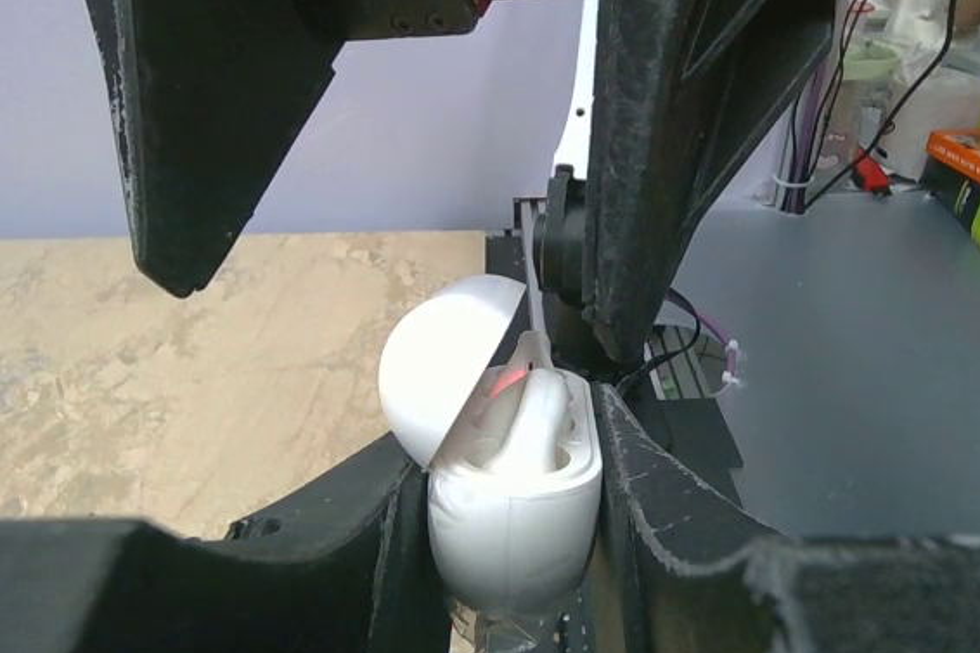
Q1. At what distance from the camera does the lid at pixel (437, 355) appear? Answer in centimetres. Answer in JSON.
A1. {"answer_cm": 9.4}

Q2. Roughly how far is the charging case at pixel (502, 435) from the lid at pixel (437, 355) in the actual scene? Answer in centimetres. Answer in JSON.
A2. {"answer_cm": 1.4}

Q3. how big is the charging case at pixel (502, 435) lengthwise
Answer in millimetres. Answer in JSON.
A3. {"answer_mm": 47}

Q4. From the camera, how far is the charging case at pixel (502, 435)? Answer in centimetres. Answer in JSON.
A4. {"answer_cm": 9.5}

